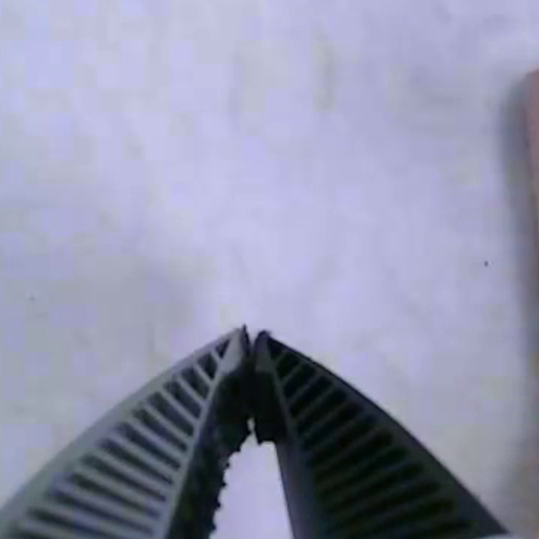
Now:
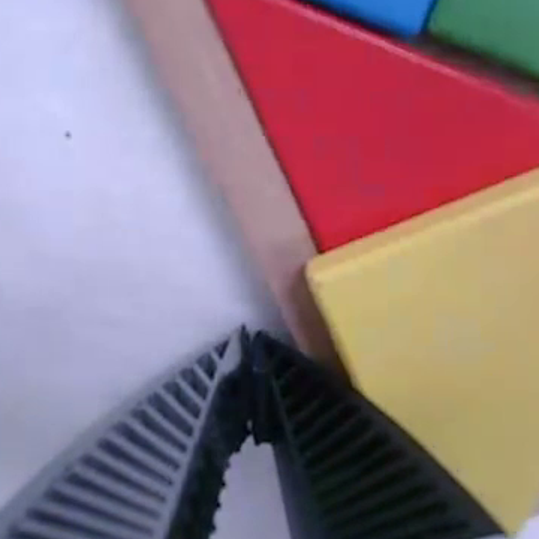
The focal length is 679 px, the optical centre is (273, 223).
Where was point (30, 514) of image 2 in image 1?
on the gripper
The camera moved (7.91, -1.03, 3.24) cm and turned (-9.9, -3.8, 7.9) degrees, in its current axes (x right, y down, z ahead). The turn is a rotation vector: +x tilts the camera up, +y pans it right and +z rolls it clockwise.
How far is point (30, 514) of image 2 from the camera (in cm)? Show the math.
Match in image 1: it moves with the camera, so can't triangulate
Estimated depth ≈ 8.8 cm
